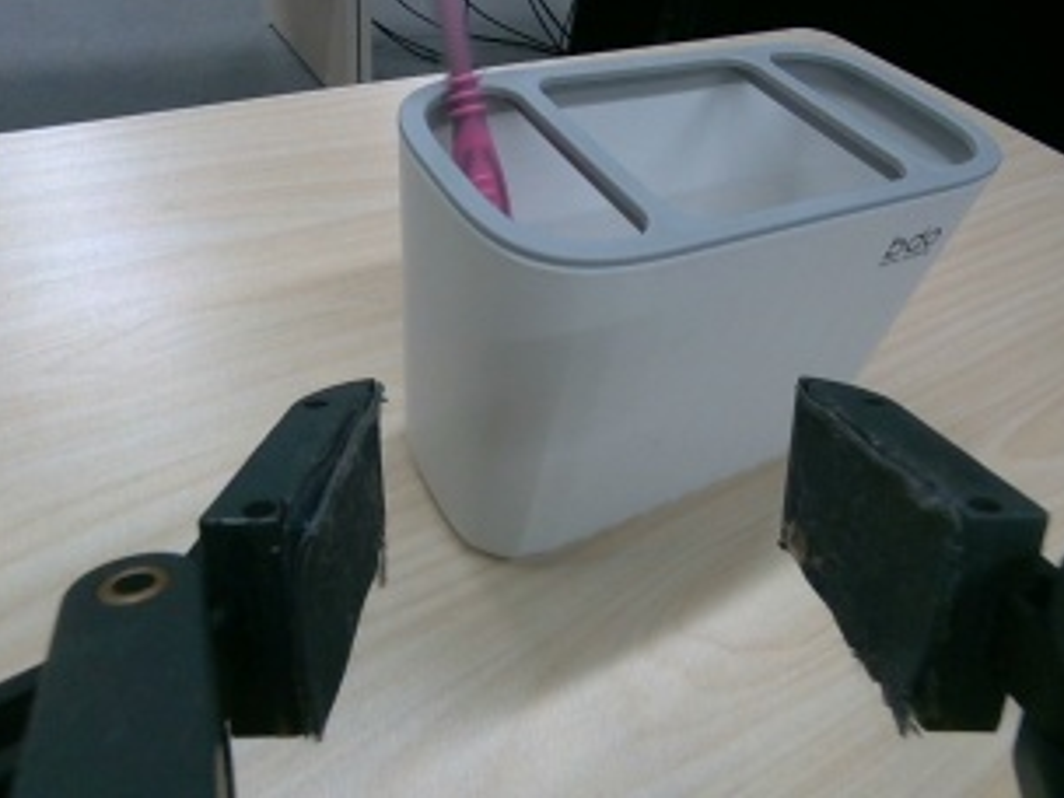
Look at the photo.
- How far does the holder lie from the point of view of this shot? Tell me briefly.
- The camera is 0.168m from the holder.
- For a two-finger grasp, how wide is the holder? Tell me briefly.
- 0.142m
